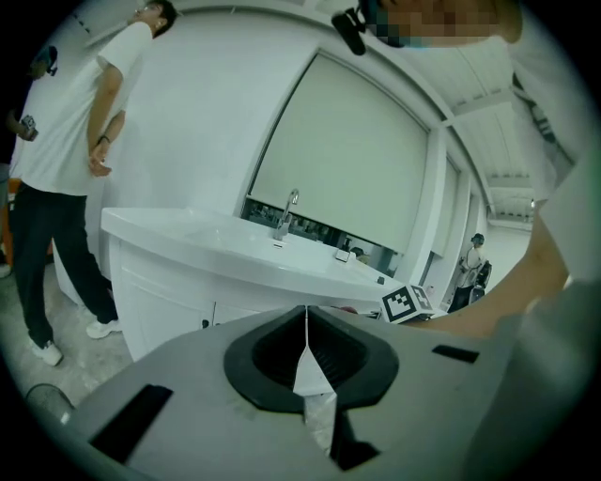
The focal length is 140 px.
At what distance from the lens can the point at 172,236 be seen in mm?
218

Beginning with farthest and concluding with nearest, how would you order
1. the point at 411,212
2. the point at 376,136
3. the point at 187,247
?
the point at 411,212
the point at 376,136
the point at 187,247

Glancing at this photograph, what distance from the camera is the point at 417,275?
119.9 centimetres

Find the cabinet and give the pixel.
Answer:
(179, 283)

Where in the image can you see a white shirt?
(66, 142)

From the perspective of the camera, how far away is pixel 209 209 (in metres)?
0.652

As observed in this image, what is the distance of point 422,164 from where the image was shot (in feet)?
3.960

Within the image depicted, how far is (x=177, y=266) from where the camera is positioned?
25.6cm

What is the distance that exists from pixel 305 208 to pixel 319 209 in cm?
10.3

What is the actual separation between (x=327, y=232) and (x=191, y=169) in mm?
1084

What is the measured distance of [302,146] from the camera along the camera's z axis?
88.7 cm

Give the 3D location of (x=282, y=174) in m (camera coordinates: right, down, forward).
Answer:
(-0.135, -0.421, 0.888)

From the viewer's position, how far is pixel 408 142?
112.0 centimetres

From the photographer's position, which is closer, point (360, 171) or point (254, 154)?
point (254, 154)

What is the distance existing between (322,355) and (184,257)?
0.287 m

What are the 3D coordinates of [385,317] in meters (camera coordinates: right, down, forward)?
(0.153, 0.147, 0.220)

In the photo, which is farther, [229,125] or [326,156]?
[326,156]

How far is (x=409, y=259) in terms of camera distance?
1.238m

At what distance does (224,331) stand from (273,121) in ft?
3.637
